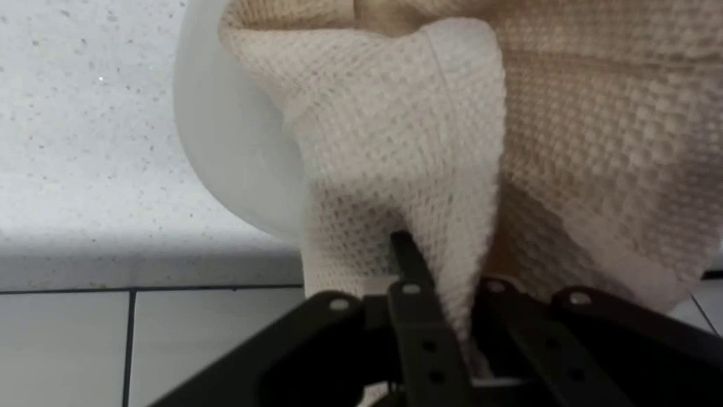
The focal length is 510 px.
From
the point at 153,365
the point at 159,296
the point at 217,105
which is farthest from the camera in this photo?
the point at 159,296

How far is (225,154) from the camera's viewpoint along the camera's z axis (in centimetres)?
19.0

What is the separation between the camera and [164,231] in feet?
1.19

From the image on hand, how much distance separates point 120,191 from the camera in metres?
0.32

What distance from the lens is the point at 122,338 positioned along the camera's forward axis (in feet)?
1.27

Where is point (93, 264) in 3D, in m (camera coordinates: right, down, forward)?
(-0.202, 0.046, 0.376)

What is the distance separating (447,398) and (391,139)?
0.08 m

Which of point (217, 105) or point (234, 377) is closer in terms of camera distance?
point (234, 377)

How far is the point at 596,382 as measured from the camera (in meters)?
0.09

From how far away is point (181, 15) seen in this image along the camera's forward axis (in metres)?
0.24

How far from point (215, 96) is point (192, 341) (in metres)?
0.29

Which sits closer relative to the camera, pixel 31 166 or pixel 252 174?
pixel 252 174

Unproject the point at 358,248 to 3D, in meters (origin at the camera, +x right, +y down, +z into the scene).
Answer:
(-0.001, 0.014, 0.160)

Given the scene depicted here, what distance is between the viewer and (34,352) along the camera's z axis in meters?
0.36

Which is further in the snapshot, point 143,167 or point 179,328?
point 179,328

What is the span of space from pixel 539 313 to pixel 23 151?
0.29m

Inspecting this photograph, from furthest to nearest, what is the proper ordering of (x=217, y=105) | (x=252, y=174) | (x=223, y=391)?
(x=252, y=174), (x=217, y=105), (x=223, y=391)

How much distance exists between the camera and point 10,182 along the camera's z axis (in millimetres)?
295

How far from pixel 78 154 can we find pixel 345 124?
0.21 m

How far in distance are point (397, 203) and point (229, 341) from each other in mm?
306

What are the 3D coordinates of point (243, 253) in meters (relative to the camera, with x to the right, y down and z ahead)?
(-0.095, 0.040, 0.404)

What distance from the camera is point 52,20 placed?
8.87 inches

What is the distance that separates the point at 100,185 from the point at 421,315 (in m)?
0.27
